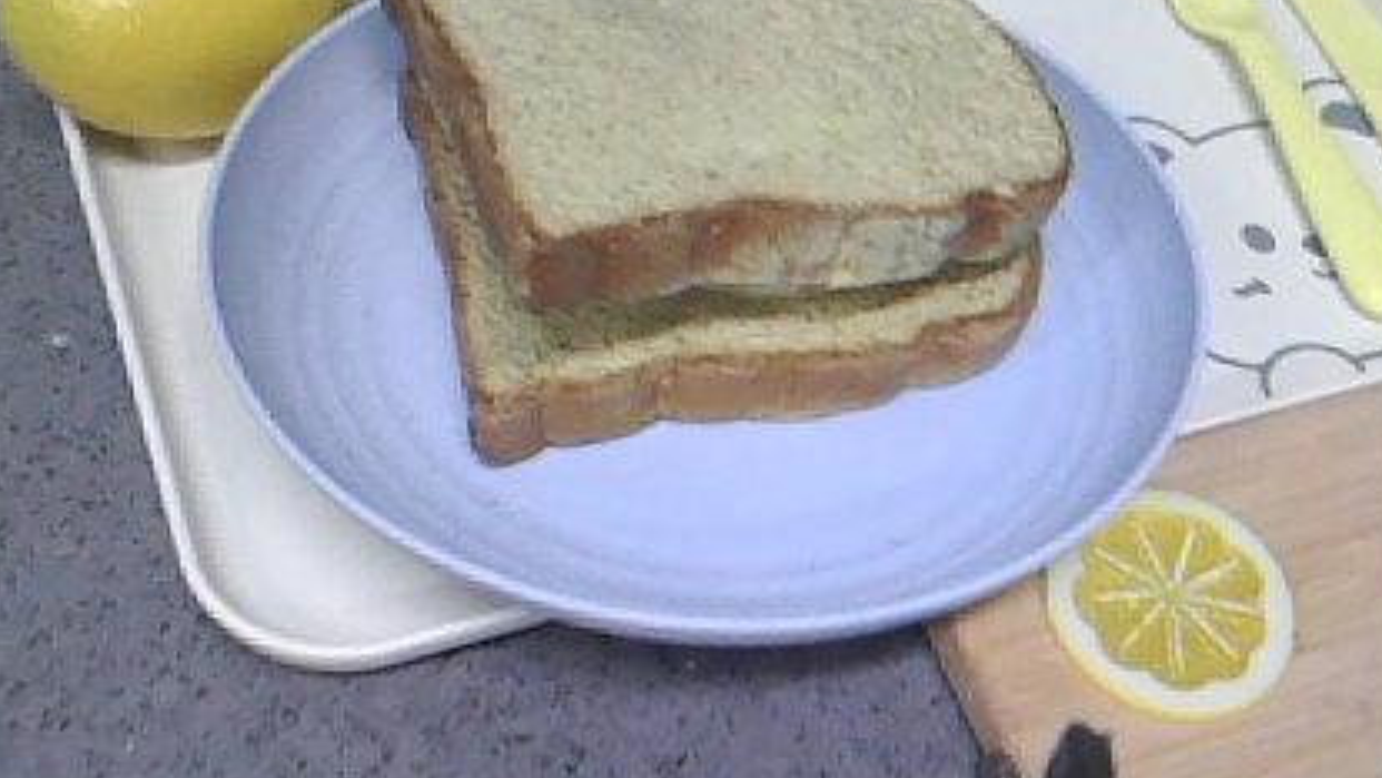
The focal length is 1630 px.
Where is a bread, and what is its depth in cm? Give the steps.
Pixel: (682, 115)
Edge pixels: (448, 117), (1065, 133)
Apparent size = √((1065 - 448)² + (133 - 117)²) = 617 px
Actual size ≈ 13.9 cm
Depth = focal length × actual size / apparent size = 1630 × 13.9 / 617 = 36.7 cm
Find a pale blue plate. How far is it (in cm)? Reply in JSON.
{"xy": [889, 515], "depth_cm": 36.5}
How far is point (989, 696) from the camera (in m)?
0.348
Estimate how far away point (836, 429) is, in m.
0.377
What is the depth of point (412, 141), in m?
0.403
